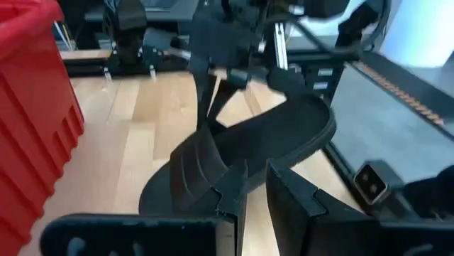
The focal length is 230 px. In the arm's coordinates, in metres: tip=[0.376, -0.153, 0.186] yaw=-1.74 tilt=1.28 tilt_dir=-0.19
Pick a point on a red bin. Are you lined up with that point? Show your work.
Red bin: pixel (41, 119)
Going straight down, the gripper lands: below the image
Gap right in the image ≈ -0.245 m
Gap up in the image ≈ 0.163 m
Image right, in the arm's axes = (cos(yaw), sin(yaw)) = (cos(-1.74), sin(-1.74)) = (-0.168, -0.986)
Image up, in the arm's axes = (-sin(yaw), cos(yaw)) = (0.986, -0.168)
Move = gap right · image right + gap up · image up = -0.245 · (-0.168, -0.986) + 0.163 · (0.986, -0.168) = (0.202, 0.214) m
Target = tip + move = (0.376, -0.153) + (0.202, 0.214) = (0.578, 0.061) m
Distance to move = √(0.202² + 0.214²) = 0.294 m
Lined up (within 0.02 m)? 0.294 ≥ 0.02, so no
